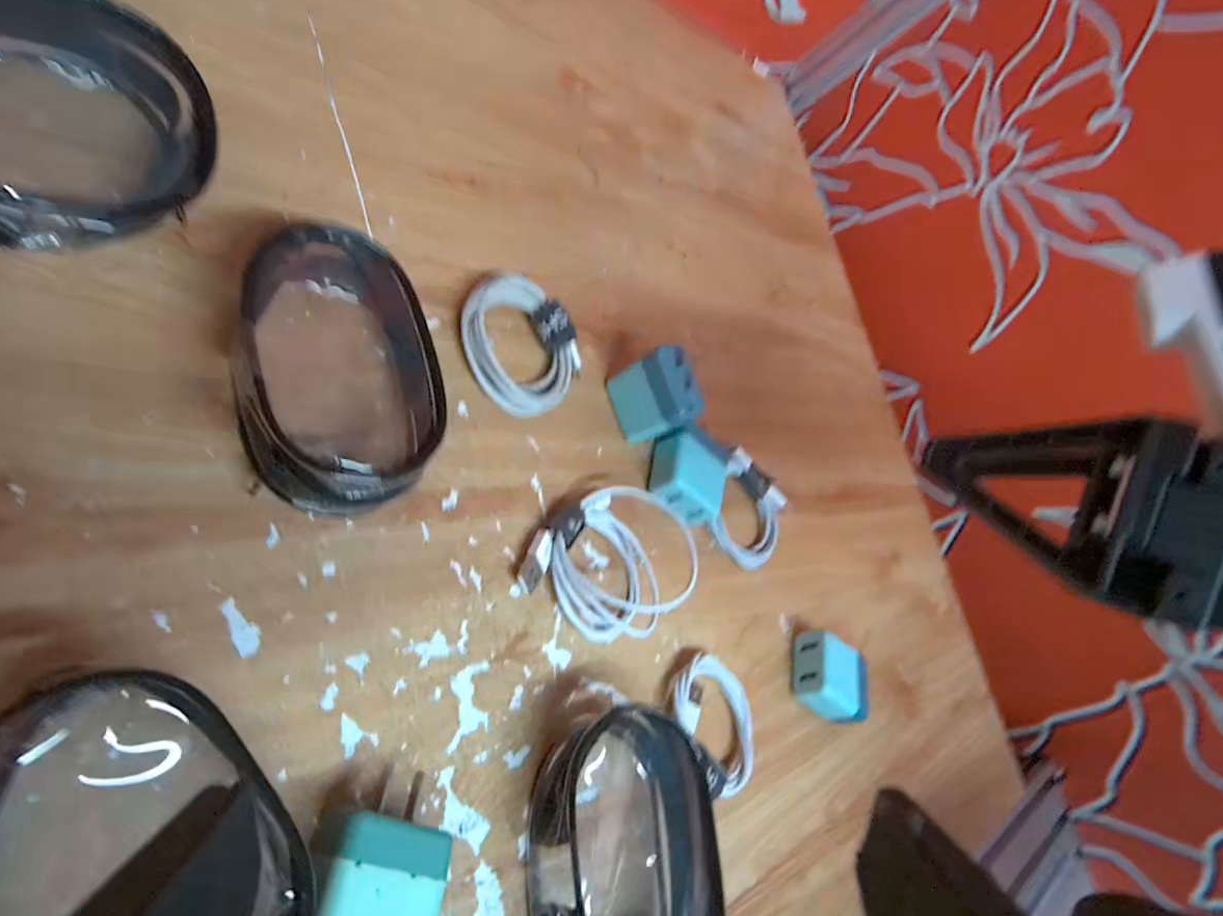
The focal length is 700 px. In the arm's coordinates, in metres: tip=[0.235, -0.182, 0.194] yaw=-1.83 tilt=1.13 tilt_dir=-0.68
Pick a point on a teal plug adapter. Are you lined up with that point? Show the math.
Teal plug adapter: at (377, 906)
Where the gripper would land, going straight down: (194, 835)
Error right in the picture ≈ 0.051 m
Error up in the picture ≈ -0.018 m
Picture right, in the arm's axes = (cos(yaw), sin(yaw)) = (cos(-1.83), sin(-1.83)) = (-0.256, -0.967)
Picture up, in the arm's axes = (-sin(yaw), cos(yaw)) = (0.967, -0.256)
Move = error right × picture right + error up × picture up = 0.051 × (-0.256, -0.967) + (-0.018) × (0.967, -0.256) = (-0.030, -0.045) m
New position = tip + move = (0.235, -0.182) + (-0.030, -0.045) = (0.205, -0.227) m
Length of the move = √((-0.030)² + (-0.045)²) = 0.054 m
Lined up (within 0.02 m)? 0.054 ≥ 0.02, so no
